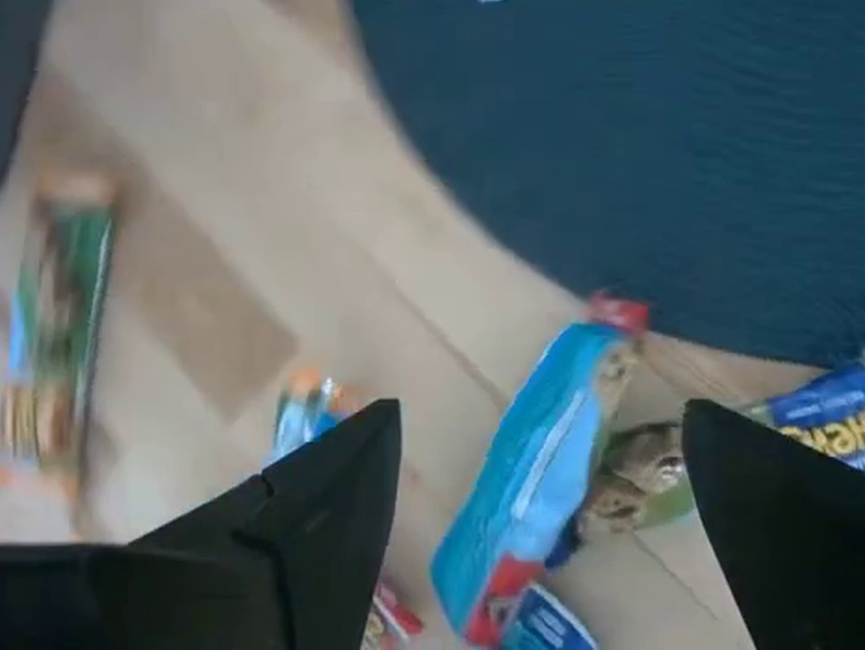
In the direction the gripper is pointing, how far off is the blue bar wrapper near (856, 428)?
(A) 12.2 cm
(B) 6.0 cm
B

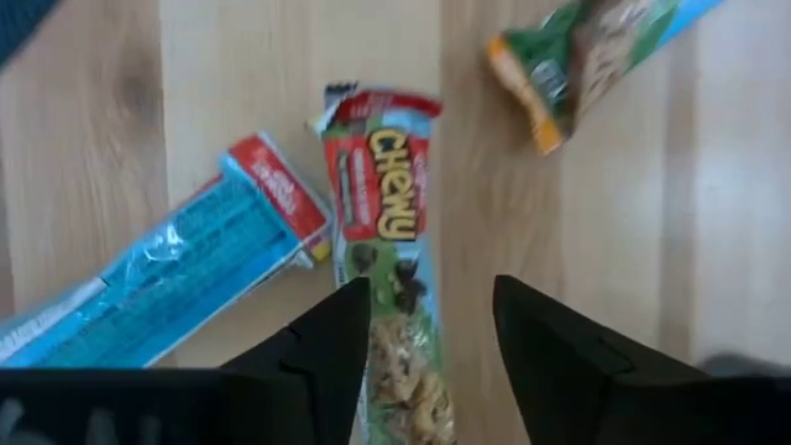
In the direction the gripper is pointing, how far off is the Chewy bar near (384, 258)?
0.7 cm

